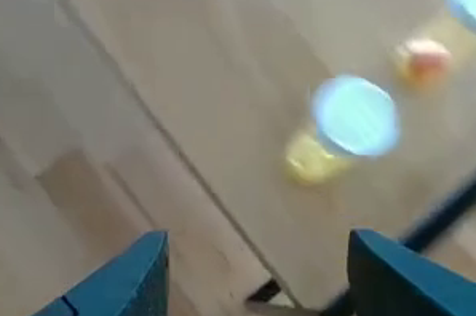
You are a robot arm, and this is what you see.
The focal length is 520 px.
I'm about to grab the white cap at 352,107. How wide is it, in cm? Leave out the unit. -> 2.7
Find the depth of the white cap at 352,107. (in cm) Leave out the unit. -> 17.1
